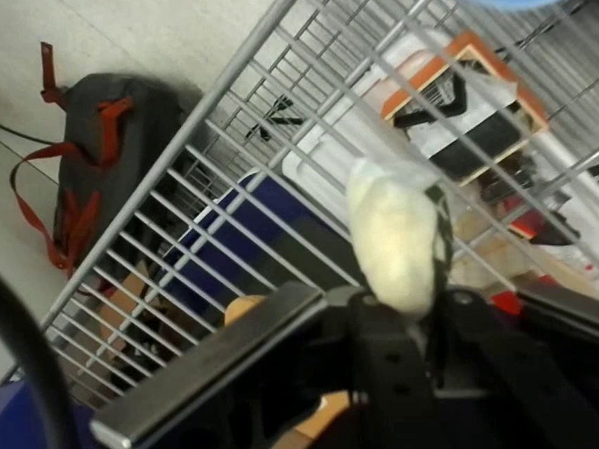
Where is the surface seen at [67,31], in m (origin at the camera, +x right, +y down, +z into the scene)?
(-0.485, -0.404, 1.082)

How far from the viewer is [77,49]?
109.7 centimetres

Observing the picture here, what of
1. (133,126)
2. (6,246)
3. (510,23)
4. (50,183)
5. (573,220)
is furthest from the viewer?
(50,183)

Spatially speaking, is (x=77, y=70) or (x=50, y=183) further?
(x=50, y=183)

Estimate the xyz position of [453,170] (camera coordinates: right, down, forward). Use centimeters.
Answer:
(18.7, -6.6, 61.8)

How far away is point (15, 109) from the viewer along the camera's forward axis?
1.218 metres

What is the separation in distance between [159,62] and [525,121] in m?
0.765

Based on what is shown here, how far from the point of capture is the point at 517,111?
57.8 cm

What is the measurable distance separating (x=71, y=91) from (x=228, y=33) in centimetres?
35.7

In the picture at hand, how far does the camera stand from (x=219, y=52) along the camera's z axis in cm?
102.6

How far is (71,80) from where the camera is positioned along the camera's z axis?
3.739ft

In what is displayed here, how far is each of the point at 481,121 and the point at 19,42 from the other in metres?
1.013

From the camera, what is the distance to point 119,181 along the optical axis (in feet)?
3.146

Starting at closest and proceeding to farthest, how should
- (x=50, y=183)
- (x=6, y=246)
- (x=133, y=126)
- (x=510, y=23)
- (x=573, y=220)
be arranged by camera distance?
(x=573, y=220) → (x=510, y=23) → (x=133, y=126) → (x=6, y=246) → (x=50, y=183)

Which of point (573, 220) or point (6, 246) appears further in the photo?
point (6, 246)

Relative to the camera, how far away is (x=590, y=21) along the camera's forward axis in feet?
2.630

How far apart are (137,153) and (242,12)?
13.09 inches

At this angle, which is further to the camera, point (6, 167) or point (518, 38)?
point (6, 167)

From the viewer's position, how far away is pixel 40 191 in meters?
1.256

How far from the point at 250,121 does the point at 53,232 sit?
499 mm

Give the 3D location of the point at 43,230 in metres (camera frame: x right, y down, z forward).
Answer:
(-0.571, 0.014, 1.153)

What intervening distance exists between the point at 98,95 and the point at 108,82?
0.108ft

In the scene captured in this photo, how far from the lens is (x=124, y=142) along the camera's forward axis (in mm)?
950
